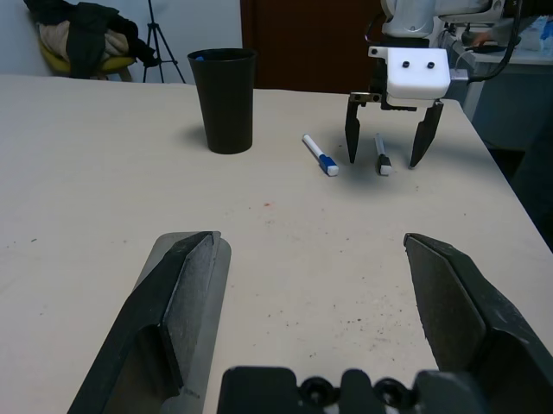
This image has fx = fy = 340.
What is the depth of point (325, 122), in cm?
52.9
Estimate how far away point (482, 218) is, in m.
0.313
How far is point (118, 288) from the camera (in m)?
0.249
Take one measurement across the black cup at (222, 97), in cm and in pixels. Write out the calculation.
Physical span ~ 13.2 cm
Edges: (222, 49), (222, 153)
Apparent span = 153 - 49 = 104 px
